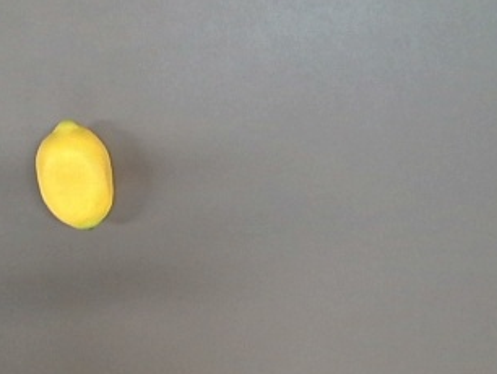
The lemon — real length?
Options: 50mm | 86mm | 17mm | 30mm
86mm
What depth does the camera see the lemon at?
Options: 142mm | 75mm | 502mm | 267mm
502mm
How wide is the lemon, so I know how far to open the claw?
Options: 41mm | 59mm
59mm
